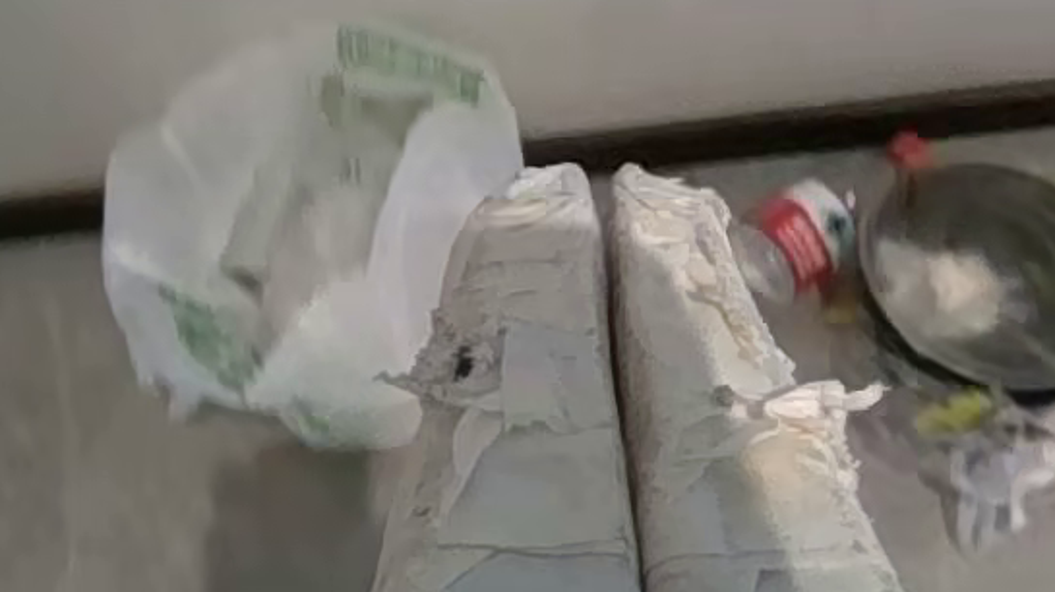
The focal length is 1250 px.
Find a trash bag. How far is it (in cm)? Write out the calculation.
Location: (291, 219)
Opposite edges: (213, 406), (375, 23)
Span in the image = sqrt((375 - 213)^2 + (406 - 23)^2) = 416 px
Physical span: about 23.9 cm
Distance from the camera = focal length * physical span / span in the image = 1250 * 23.9 / 416 = 71.8 cm
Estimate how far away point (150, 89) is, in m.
0.791
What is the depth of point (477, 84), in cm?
72.2
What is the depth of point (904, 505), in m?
0.787
